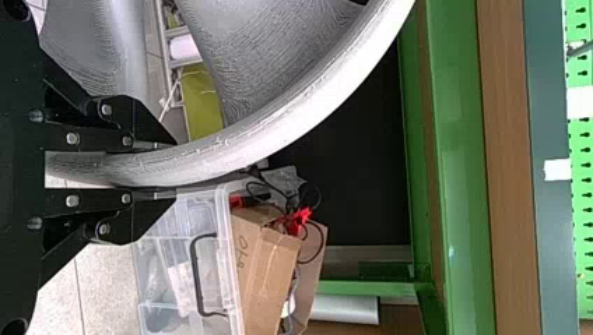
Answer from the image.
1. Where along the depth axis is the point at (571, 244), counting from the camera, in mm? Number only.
275
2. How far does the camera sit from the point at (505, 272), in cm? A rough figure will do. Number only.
36
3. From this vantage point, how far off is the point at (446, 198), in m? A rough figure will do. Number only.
0.41
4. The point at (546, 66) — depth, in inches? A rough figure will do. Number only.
11
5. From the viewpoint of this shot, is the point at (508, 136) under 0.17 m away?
nope
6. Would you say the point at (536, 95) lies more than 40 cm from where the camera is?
nope
